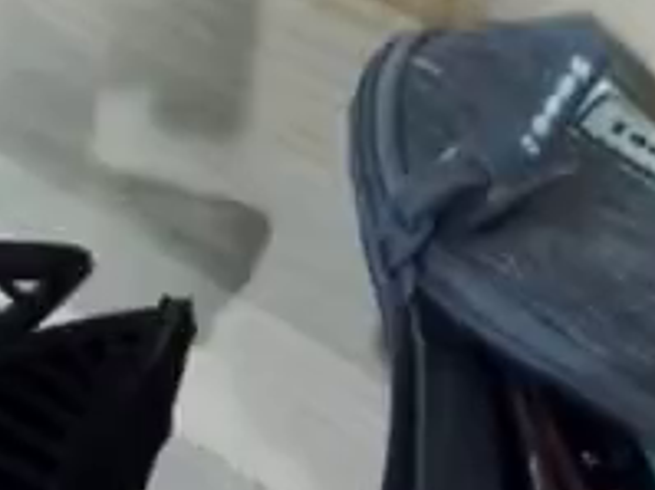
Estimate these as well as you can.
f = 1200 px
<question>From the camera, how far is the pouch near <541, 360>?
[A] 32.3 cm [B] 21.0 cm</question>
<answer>[B]</answer>
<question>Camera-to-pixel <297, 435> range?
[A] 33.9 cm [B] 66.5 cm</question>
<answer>[A]</answer>
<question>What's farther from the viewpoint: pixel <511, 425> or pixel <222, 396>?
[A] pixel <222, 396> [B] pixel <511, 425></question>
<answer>[A]</answer>
